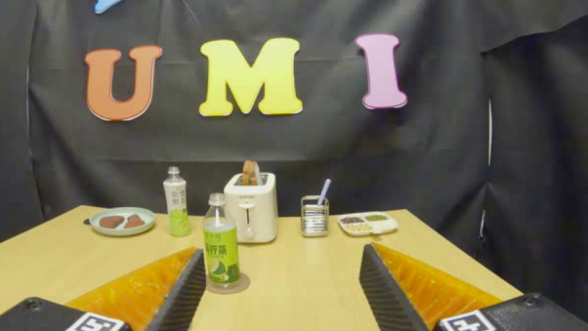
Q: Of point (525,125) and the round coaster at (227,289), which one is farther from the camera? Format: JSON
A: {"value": "point (525,125)"}
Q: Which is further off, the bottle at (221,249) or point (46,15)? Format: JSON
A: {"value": "point (46,15)"}
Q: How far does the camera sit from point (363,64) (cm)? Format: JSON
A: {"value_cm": 99.7}
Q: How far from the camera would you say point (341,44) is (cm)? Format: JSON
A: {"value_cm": 99.6}
